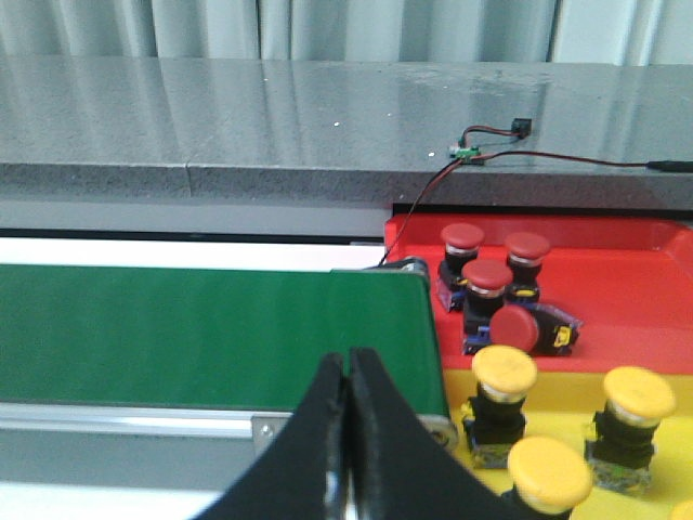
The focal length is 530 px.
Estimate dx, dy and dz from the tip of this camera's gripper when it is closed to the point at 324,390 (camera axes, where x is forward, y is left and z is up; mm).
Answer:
(-21, 6, 6)

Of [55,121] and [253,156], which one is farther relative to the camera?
[55,121]

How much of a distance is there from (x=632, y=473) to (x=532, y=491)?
0.365 ft

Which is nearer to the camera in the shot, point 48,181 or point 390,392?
point 390,392

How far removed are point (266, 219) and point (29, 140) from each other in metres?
0.297

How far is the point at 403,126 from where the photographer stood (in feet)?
2.293

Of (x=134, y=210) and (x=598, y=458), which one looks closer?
(x=598, y=458)

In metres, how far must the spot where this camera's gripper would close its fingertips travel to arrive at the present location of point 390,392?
0.023

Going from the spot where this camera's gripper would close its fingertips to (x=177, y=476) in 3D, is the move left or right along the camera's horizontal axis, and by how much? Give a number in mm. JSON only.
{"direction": "left", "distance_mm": 105}

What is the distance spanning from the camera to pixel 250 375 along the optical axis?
1.068 feet

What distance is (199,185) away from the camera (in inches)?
22.71

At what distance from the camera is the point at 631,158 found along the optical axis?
1.937 feet

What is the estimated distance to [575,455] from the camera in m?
0.262

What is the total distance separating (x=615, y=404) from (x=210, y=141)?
0.503m

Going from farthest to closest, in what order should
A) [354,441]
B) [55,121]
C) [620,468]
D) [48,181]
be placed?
[55,121], [48,181], [620,468], [354,441]

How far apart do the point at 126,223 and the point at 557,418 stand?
19.42 inches

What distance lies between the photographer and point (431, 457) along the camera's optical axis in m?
0.074

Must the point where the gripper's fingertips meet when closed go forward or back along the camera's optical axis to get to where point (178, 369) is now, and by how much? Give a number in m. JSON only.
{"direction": "forward", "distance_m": 0.213}

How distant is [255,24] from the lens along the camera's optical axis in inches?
44.10

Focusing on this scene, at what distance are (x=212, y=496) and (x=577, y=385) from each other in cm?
26.0

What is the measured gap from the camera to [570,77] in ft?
3.157

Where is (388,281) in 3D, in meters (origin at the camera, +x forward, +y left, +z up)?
(0.416, -0.035, -0.026)

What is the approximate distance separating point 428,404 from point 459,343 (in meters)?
0.158

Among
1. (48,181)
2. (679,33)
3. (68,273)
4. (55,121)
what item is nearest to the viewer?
(68,273)

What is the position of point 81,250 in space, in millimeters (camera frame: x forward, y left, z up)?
(609, 296, -4)

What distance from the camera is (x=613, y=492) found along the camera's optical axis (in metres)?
0.330

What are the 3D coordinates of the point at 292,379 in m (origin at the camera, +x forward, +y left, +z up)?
(0.322, 0.030, -0.080)
